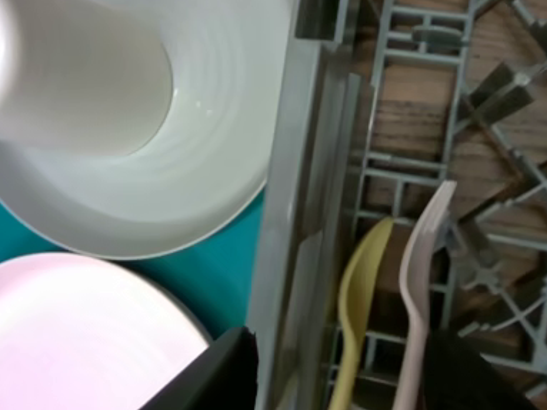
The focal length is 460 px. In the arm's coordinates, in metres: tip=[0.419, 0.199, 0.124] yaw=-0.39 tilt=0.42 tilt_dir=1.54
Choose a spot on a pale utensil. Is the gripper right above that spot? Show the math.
Pale utensil: at (360, 276)
Where the gripper would land: (376, 257)
Gap right in the image ≈ -0.006 m
Gap up in the image ≈ -0.007 m
Image right, in the arm's axes = (cos(yaw), sin(yaw)) = (cos(-0.39), sin(-0.39)) = (0.925, -0.380)
Image up, in the arm's axes = (-sin(yaw), cos(yaw)) = (0.380, 0.925)
Move = gap right × image right + gap up × image up = -0.006 × (0.925, -0.380) + (-0.007) × (0.380, 0.925) = (-0.008, -0.004) m
New position = tip + move = (0.419, 0.199) + (-0.008, -0.004) = (0.411, 0.195) m
Length of the move = √((-0.008)² + (-0.004)²) = 0.009 m
Lined up (within 0.02 m)? 0.009 < 0.02, so yes
